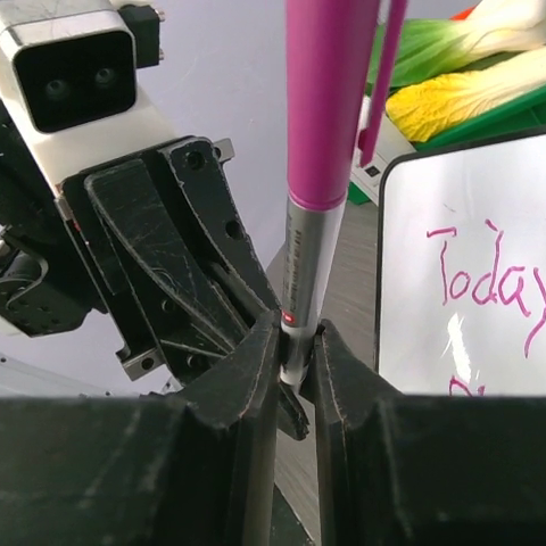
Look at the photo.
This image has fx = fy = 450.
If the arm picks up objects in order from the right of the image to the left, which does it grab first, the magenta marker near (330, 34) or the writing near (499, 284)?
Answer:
The writing.
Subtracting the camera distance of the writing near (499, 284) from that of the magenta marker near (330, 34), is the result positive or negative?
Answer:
Negative.
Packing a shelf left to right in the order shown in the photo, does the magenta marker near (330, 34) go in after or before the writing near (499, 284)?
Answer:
Before.
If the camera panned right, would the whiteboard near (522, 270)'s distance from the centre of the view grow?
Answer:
No.
